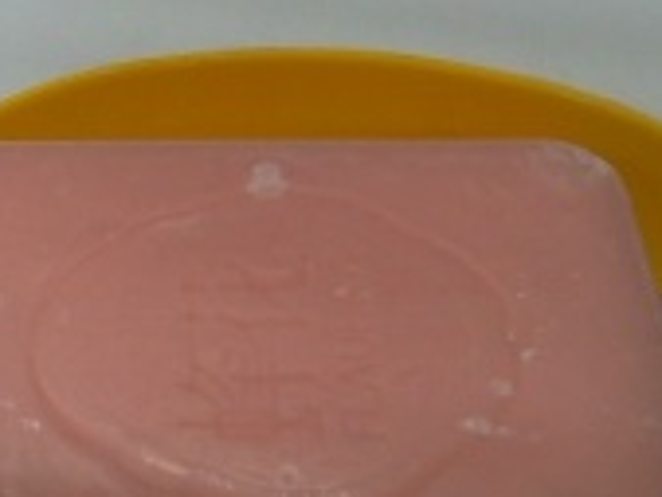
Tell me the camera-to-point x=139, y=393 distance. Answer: 6.9 centimeters
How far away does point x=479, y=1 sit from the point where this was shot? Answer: 17.5 centimeters
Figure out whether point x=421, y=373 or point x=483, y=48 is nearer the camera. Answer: point x=421, y=373
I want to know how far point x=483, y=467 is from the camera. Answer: 7.0 centimeters
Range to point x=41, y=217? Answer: 7.7 centimeters
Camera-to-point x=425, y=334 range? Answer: 7.6 centimeters
